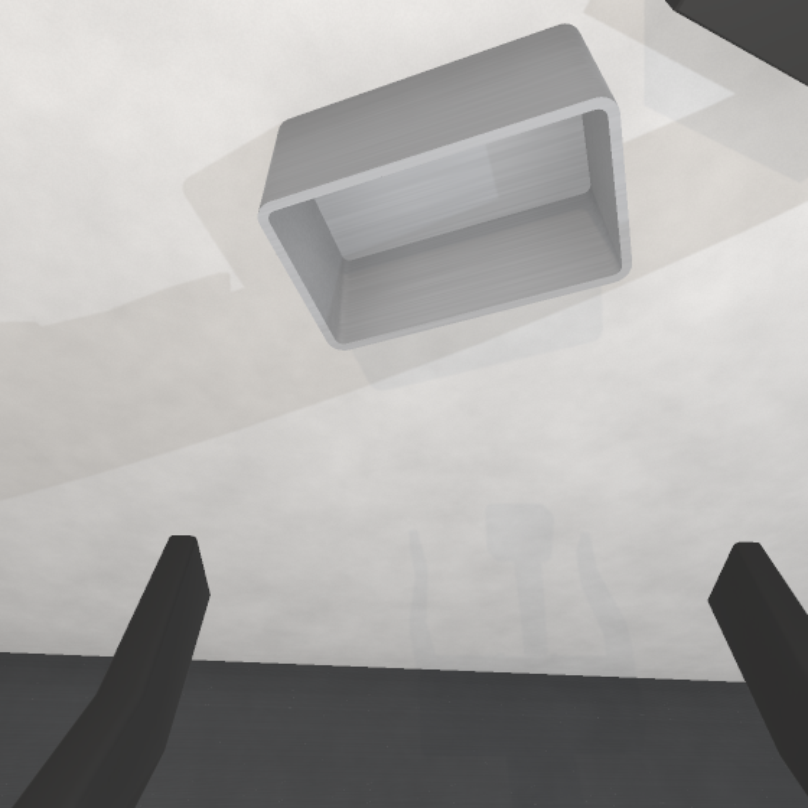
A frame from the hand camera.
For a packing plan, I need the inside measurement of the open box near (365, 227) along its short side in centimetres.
6.4

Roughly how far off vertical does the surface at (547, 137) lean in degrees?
90

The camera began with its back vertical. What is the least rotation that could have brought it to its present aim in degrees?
41

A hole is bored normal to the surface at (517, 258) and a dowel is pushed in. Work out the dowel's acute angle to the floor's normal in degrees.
90

